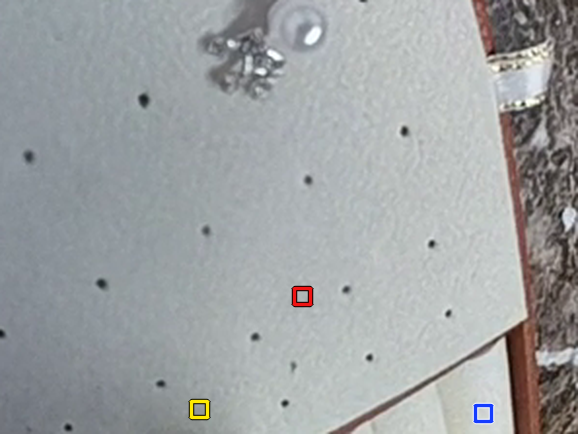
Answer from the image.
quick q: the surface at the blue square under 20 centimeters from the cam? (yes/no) yes
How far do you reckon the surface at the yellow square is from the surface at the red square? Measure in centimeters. 2.2 centimeters
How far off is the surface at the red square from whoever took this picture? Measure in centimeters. 9.2 centimeters
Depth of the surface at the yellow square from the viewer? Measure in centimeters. 9.3 centimeters
